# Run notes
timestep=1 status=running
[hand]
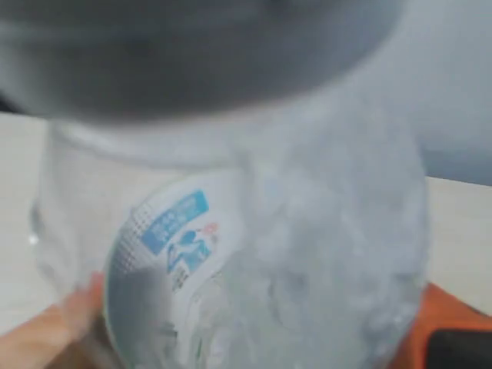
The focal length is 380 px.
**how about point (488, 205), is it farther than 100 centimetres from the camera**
no

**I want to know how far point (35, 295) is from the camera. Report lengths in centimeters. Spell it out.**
forty-two centimetres

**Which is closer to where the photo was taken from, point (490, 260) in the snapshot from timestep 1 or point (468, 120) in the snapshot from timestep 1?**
point (490, 260) in the snapshot from timestep 1

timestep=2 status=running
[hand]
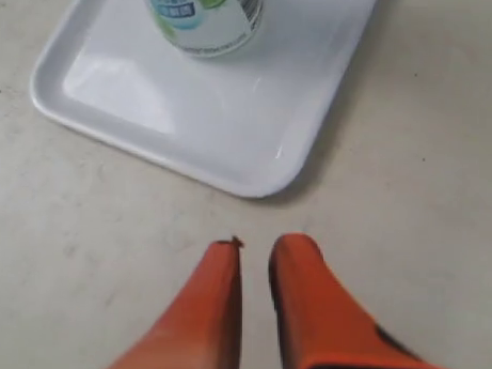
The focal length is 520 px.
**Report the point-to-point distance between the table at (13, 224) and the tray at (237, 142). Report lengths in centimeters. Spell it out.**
fifteen centimetres

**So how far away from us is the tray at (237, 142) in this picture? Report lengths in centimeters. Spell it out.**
thirty-three centimetres

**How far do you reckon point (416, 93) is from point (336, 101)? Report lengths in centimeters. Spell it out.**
five centimetres

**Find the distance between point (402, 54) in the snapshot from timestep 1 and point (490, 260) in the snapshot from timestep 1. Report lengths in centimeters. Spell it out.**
twenty-nine centimetres

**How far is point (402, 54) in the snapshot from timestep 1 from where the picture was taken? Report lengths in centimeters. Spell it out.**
fifty-four centimetres

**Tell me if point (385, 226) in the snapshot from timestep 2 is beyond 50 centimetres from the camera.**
no

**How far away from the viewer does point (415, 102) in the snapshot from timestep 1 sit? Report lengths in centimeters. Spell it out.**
fifty-eight centimetres

